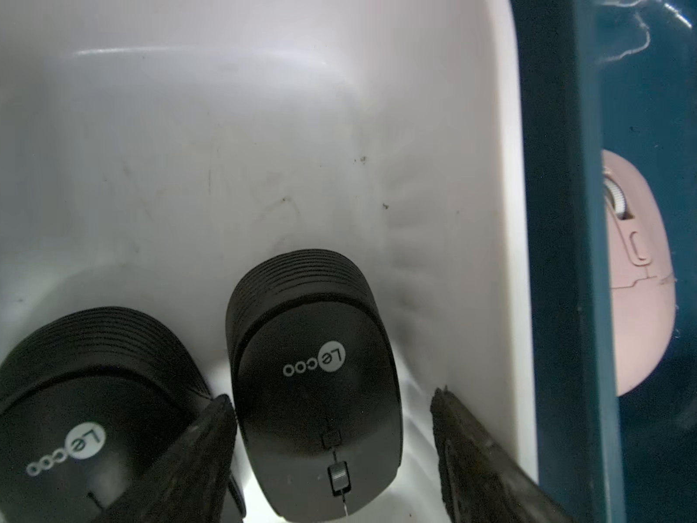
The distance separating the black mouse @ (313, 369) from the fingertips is 17mm.
